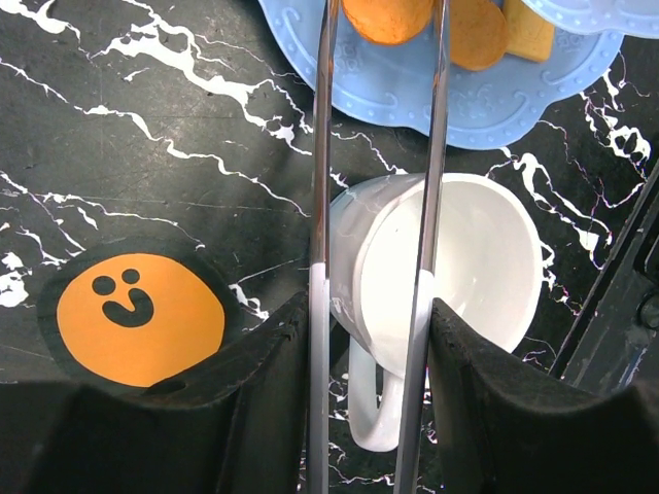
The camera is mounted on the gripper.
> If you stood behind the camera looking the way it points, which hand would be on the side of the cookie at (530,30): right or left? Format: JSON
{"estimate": "right"}
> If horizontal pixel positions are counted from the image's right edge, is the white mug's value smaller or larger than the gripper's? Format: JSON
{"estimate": "smaller"}
